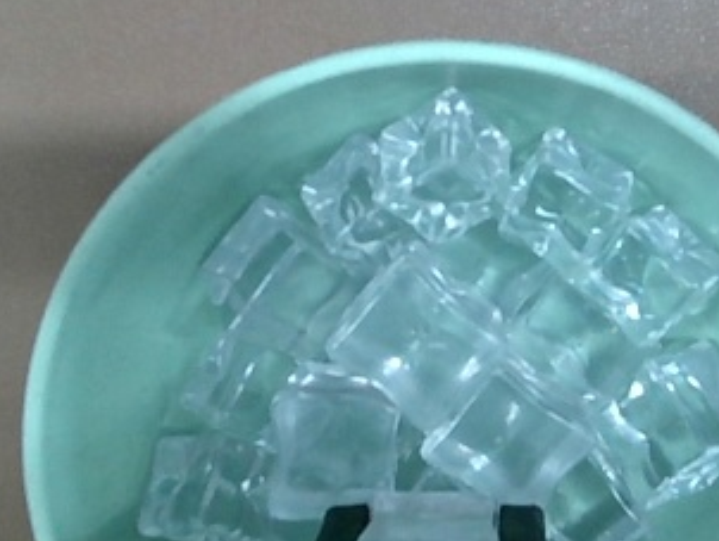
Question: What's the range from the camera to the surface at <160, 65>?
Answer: Close to 7.7 inches.

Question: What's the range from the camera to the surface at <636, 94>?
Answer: Close to 5.1 inches.

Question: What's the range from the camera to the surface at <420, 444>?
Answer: Close to 6.7 inches.

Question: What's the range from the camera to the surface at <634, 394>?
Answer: Close to 6.6 inches.

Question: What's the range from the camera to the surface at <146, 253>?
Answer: Close to 6.3 inches.

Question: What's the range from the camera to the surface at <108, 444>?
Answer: Close to 6.7 inches.

